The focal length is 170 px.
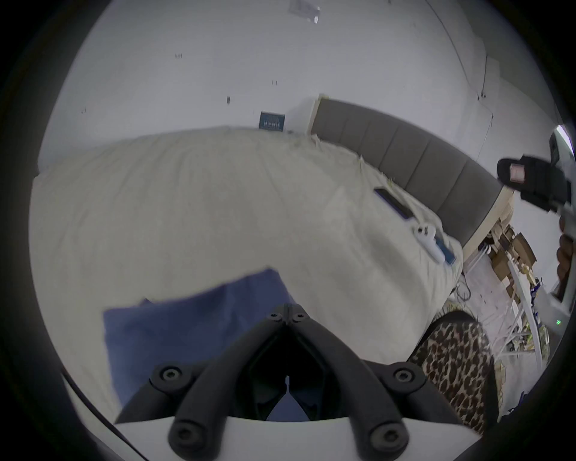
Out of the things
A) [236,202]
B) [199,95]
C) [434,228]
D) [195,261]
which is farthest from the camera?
[199,95]

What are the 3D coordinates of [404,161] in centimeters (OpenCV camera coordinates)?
(46.8, -28.1, 54.3)

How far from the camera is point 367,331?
0.639 feet

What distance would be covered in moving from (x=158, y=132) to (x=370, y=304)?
122.5 cm

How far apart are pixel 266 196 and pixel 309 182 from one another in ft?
0.493

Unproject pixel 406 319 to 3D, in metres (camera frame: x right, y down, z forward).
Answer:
(0.199, 0.149, 0.217)

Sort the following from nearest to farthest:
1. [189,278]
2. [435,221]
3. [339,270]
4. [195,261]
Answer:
[189,278] → [195,261] → [339,270] → [435,221]

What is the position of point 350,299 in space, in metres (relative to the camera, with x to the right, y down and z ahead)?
(0.091, 0.101, 0.227)

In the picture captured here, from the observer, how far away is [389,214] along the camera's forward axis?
0.454m

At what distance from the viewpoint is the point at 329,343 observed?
0.065m

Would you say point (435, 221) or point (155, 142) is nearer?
point (435, 221)

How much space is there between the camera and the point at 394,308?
0.749 feet

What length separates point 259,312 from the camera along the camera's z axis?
175 mm

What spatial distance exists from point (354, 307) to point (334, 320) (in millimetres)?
39

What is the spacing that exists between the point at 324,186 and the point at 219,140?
472 mm

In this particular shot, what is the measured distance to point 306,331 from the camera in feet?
0.247

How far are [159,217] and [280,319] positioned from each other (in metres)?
0.276

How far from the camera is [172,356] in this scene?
10.9cm

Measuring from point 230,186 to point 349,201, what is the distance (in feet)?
0.984

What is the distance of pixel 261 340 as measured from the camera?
69 mm

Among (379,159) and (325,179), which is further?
(379,159)

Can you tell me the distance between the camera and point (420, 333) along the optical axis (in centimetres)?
20.1

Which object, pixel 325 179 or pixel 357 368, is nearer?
pixel 357 368
